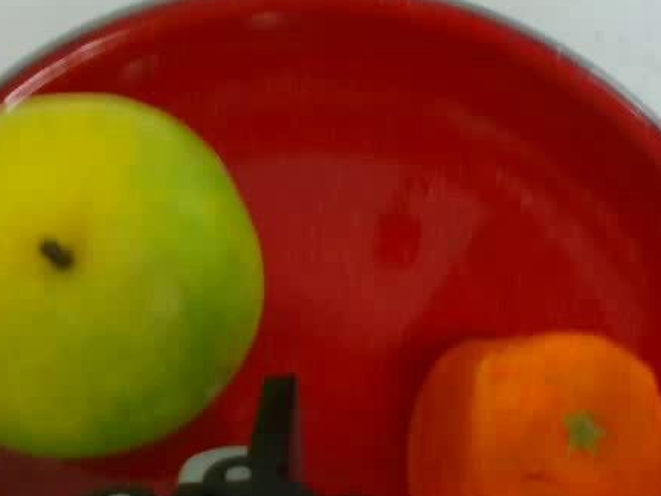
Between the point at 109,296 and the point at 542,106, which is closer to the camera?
the point at 109,296

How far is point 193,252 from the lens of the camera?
0.634ft

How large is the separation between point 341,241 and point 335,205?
11 millimetres

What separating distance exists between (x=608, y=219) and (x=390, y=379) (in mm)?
77

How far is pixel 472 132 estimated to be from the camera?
263 millimetres

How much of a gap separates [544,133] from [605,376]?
86mm

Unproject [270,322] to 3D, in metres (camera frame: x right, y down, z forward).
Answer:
(-0.016, 0.020, 0.251)

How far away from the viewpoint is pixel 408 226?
260 mm

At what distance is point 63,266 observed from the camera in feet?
0.61

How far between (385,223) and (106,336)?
99 mm

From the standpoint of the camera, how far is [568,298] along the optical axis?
0.852 ft

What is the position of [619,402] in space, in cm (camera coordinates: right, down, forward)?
(6.2, 3.3, 19.6)

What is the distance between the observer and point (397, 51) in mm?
255

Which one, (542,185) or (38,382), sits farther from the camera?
(542,185)

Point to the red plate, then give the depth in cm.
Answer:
[472, 150], 26.4 cm

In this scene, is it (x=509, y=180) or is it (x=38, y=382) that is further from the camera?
(x=509, y=180)

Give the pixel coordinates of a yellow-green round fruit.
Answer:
(66,272)

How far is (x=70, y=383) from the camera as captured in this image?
185 millimetres

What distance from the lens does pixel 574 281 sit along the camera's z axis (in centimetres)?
26.1
